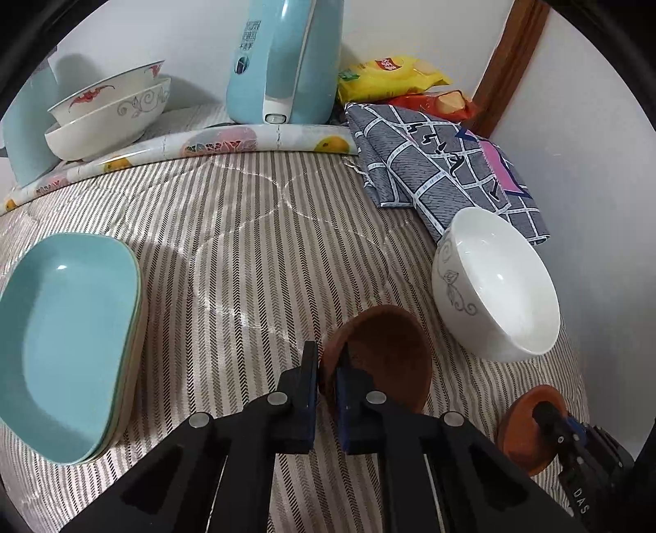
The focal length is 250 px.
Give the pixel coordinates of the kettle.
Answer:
(283, 61)

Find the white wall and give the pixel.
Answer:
(197, 44)

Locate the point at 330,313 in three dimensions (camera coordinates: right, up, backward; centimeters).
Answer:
(0.4, -1.8, -16.4)

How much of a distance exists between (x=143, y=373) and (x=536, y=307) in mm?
291

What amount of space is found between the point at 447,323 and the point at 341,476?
0.117 m

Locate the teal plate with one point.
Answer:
(61, 311)

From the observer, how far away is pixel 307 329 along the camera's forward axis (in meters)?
0.155

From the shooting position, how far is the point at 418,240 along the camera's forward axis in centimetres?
21.6

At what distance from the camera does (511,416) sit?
0.409ft

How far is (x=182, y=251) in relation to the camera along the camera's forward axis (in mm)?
165

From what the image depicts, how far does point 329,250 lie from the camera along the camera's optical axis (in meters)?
0.191

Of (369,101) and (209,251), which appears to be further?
(369,101)

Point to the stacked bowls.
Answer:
(109,110)

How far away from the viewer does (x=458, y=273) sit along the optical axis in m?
0.130

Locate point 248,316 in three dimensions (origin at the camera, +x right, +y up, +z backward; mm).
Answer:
(-47, -20, -151)

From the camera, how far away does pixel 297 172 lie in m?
0.235

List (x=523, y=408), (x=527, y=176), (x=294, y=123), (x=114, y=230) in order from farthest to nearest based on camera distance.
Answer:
(x=527, y=176) > (x=294, y=123) > (x=114, y=230) > (x=523, y=408)

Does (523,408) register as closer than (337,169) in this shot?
Yes

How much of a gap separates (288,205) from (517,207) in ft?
0.969

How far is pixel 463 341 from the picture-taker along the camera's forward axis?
0.146 metres

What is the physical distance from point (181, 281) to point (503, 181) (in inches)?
14.81
